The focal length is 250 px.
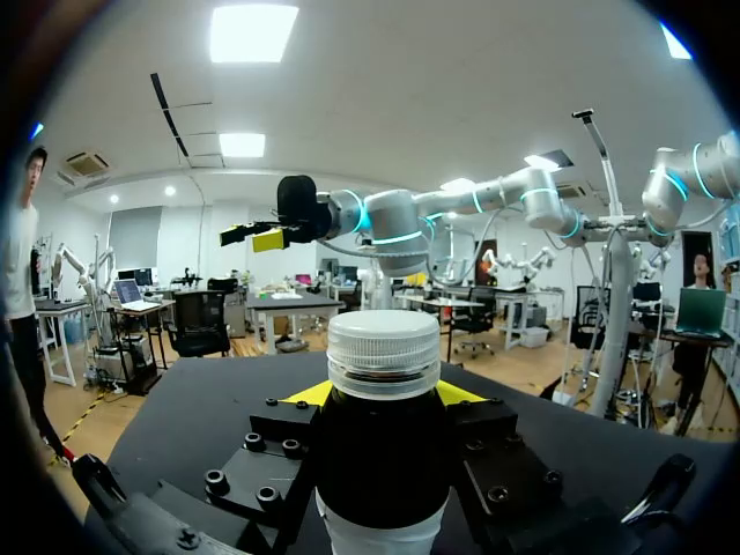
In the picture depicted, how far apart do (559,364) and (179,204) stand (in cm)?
575.9

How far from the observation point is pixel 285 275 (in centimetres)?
358.5

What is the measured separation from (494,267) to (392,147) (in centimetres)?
287.0

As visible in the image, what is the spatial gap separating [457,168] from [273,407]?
3195 mm

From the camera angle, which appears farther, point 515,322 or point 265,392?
point 515,322

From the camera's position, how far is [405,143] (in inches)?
86.52

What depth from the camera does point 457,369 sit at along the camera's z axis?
54.7 centimetres

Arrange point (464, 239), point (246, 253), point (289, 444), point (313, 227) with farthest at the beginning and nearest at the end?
point (464, 239) > point (246, 253) > point (313, 227) > point (289, 444)

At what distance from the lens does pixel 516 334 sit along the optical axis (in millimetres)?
3769

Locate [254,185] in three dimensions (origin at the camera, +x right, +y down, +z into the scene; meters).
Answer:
(-1.580, -1.286, 2.678)

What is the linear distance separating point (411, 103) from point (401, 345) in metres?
2.085

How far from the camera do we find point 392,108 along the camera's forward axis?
1609 mm

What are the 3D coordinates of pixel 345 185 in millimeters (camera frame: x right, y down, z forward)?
(-436, -1328, 3046)

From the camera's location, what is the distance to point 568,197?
2857 millimetres

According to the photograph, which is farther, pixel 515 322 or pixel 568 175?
pixel 515 322

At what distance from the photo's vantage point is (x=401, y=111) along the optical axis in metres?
1.650

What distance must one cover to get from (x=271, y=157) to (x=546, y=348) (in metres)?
4.587

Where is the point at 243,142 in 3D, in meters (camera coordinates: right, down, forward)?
(-1.285, -1.365, 1.789)

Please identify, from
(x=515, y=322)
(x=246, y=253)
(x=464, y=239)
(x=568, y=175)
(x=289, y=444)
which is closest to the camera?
(x=289, y=444)

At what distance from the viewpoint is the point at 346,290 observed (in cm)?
418.7

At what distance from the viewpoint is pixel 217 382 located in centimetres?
40.1

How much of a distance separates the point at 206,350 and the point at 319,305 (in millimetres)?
875

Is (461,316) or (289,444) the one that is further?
(461,316)
